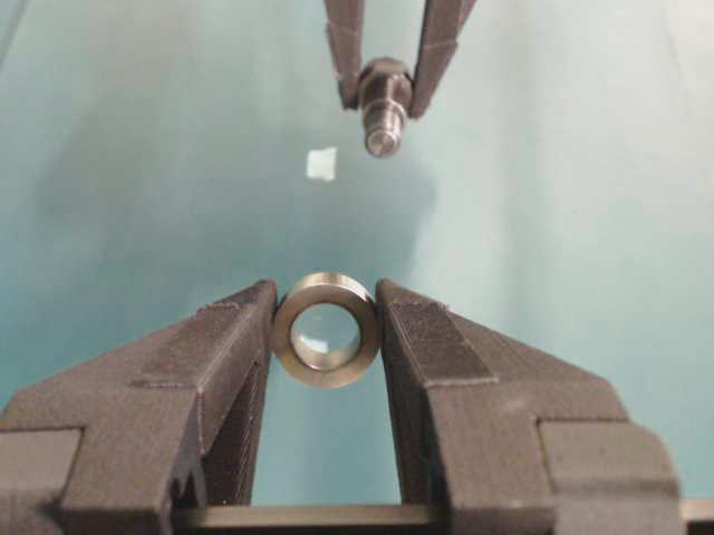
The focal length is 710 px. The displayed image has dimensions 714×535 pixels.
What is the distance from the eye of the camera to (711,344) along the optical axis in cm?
27.2

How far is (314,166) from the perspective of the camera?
28.9 cm

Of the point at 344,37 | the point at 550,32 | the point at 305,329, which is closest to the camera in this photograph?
the point at 344,37

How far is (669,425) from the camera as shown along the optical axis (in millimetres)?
255

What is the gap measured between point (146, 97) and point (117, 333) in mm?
102

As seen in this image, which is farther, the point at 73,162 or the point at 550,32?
the point at 550,32

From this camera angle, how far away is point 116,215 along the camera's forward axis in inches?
10.48

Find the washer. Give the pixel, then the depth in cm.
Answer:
[326,330], 26.3 cm

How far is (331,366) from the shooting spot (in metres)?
0.161

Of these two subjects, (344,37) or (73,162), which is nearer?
(344,37)

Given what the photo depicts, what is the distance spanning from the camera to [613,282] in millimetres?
281

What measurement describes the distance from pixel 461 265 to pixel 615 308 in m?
0.062

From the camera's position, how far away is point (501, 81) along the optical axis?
1.057 ft

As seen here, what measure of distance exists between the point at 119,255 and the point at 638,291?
200mm

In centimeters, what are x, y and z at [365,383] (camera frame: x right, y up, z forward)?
(0.8, -4.3, 25.4)

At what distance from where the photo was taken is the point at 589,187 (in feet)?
0.986

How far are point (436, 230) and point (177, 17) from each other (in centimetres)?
15.1

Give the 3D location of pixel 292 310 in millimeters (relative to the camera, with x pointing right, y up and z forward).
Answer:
(-11, -11, 159)
